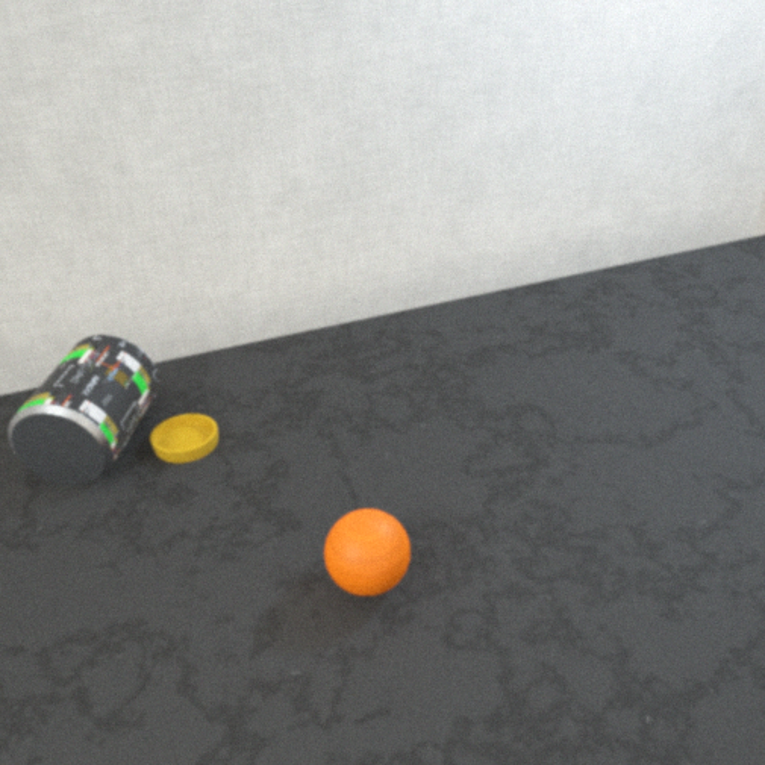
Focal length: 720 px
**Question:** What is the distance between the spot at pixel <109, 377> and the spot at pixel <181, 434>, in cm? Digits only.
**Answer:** 7

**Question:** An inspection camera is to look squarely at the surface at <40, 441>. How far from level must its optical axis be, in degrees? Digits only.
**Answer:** 0

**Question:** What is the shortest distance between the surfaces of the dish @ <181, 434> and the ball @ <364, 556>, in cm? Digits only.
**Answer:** 16

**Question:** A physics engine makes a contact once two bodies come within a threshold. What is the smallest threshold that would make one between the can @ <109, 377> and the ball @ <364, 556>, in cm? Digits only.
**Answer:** 19

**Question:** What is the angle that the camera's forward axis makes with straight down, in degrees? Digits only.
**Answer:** 58

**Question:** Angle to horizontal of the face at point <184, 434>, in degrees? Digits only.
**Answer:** 2

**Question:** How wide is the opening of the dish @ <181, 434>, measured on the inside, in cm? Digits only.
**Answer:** 5

